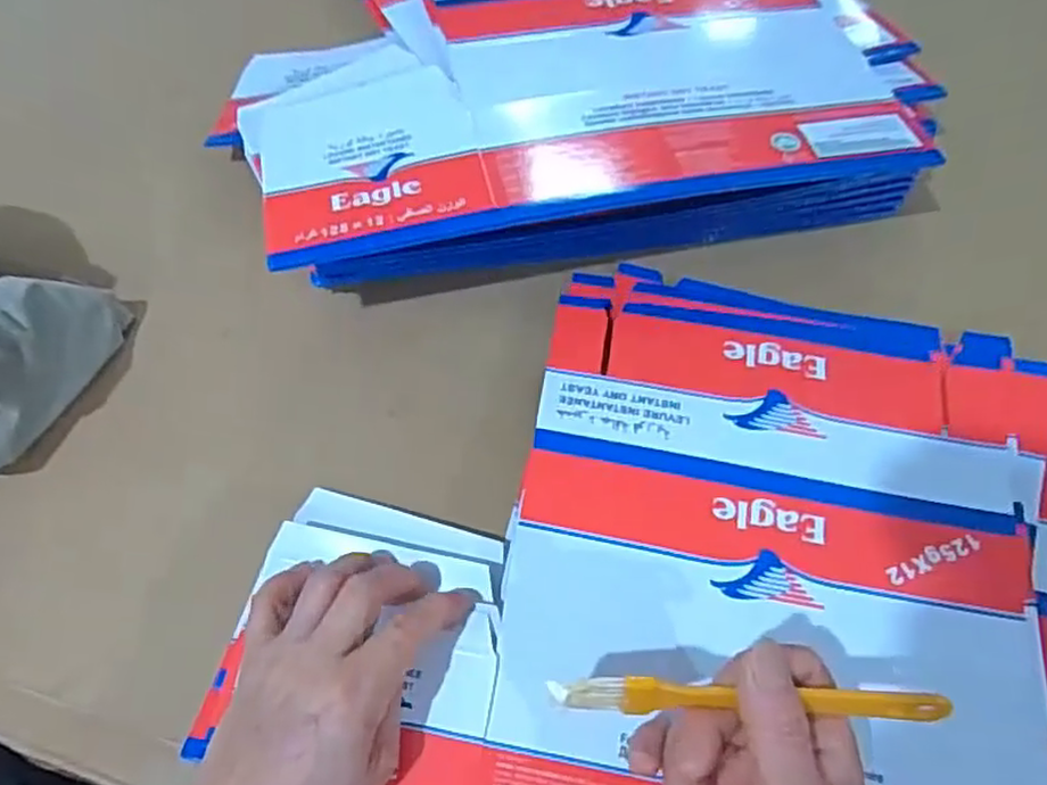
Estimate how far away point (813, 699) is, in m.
0.27
